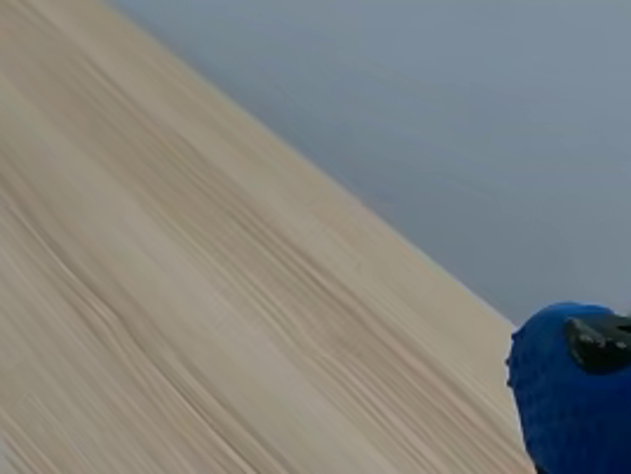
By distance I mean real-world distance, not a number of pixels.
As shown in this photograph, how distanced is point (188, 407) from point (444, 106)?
0.600m

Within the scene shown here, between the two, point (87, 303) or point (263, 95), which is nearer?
point (87, 303)

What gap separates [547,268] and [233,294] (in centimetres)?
66.0

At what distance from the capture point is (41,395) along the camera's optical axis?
442 mm

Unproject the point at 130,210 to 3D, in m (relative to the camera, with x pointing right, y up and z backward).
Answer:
(-0.119, 0.017, -0.583)

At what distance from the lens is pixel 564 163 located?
3.385 feet

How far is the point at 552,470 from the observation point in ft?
0.355

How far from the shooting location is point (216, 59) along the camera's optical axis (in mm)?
928

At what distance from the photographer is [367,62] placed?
3.102 ft

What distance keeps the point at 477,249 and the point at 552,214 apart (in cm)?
9.1

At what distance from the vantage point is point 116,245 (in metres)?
0.550

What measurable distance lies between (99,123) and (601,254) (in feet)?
2.206

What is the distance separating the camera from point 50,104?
26.13 inches

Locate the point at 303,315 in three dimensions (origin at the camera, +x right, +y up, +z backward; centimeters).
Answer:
(-0.8, -4.6, -53.9)

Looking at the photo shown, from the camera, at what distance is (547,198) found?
105.9 cm

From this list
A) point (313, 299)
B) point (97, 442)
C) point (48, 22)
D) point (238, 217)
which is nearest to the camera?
point (97, 442)

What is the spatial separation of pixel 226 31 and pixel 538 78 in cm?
31.9

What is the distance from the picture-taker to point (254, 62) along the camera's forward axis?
933 millimetres

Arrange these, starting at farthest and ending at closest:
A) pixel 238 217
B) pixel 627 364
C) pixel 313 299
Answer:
pixel 238 217 > pixel 313 299 > pixel 627 364

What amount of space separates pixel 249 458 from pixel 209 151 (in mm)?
280

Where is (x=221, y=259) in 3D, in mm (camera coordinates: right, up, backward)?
(-58, -14, -563)

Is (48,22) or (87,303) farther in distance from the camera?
(48,22)

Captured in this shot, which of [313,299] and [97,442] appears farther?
[313,299]
